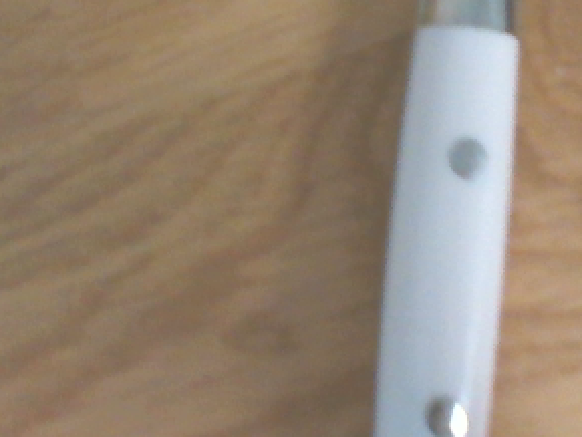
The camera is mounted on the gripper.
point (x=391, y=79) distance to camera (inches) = 6.9
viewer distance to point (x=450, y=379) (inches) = 6.3
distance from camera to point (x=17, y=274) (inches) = 6.7
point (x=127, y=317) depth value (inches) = 6.8
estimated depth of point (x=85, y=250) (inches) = 6.8
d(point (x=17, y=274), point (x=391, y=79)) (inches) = 2.4
